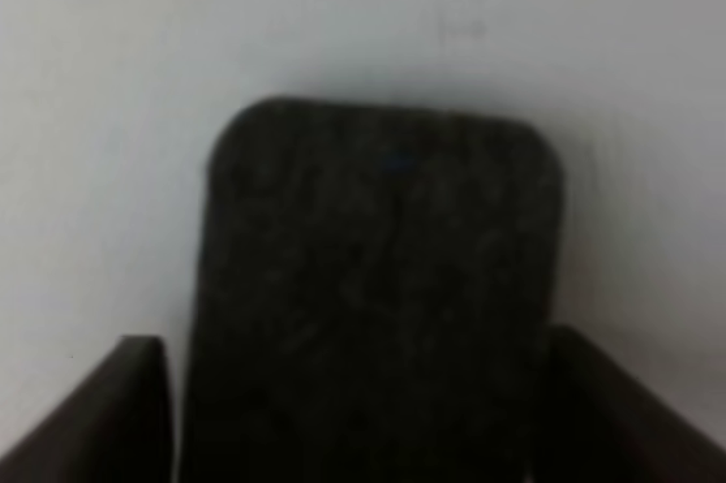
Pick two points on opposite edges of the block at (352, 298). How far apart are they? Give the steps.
True span: about 4.6 cm
Edge pixels: (197, 287), (548, 313)
Apparent span = sqrt((548 - 197)^2 + (313 - 287)^2) = 352 px
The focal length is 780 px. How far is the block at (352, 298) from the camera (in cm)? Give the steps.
Depth = focal length * true span / apparent span = 780 * 4.6 / 352 = 10.2 cm
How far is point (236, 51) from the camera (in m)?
0.118
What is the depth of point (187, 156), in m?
0.120
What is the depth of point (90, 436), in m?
0.089
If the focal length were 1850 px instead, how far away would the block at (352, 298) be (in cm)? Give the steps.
Depth = focal length * true span / apparent span = 1850 * 4.6 / 352 = 24.2 cm
